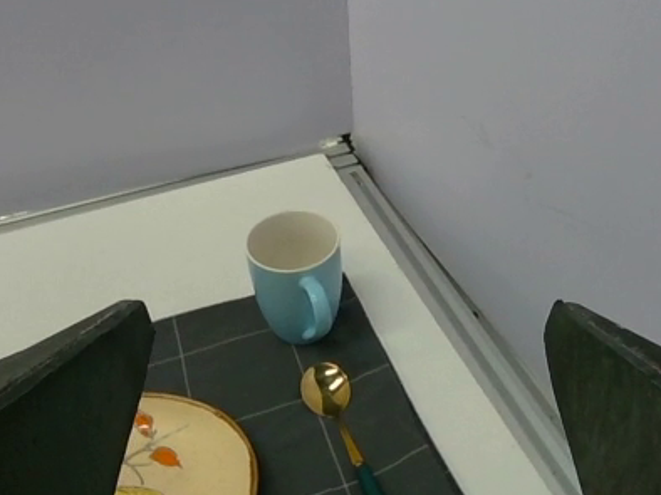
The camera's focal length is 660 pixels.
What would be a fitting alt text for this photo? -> A light blue mug, a gold spoon with a green handle and part of a decorated plate sit on a dark placemat on a white table.
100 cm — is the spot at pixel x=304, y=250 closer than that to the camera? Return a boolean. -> true
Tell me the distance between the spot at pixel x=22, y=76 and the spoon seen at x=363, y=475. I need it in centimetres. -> approx 54.6 cm
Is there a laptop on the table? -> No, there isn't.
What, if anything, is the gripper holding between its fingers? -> The gripper isn't holding anything.
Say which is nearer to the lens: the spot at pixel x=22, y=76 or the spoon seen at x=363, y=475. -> It's the spoon seen at x=363, y=475.
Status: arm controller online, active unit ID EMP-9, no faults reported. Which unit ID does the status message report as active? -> The active unit ID is EMP-9.
